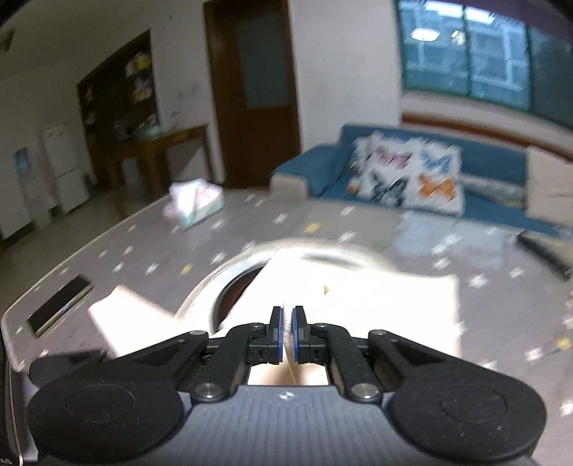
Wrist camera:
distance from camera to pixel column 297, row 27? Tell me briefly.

Pixel column 297, row 27 lies at roughly 150.7 centimeters from the camera.

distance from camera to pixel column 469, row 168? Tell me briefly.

Pixel column 469, row 168 lies at roughly 135.2 centimeters from the camera.

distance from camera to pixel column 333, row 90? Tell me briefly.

Pixel column 333, row 90 lies at roughly 170.4 centimeters from the camera.

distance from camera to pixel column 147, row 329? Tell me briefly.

Pixel column 147, row 329 lies at roughly 30.4 centimeters from the camera.

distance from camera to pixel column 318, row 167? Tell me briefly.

Pixel column 318, row 167 lies at roughly 141.6 centimeters from the camera.

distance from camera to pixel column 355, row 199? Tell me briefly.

Pixel column 355, row 199 lies at roughly 137.4 centimeters from the camera.

